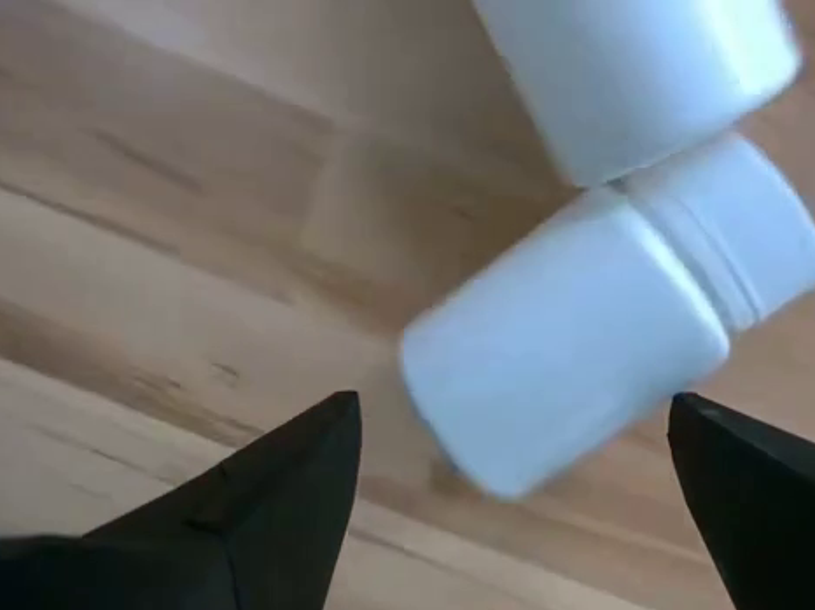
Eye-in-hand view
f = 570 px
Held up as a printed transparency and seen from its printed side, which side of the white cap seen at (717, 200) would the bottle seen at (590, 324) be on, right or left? left
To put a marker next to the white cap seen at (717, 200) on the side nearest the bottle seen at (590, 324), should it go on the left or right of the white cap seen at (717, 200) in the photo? left
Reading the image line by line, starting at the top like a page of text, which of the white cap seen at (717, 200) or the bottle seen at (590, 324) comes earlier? the white cap
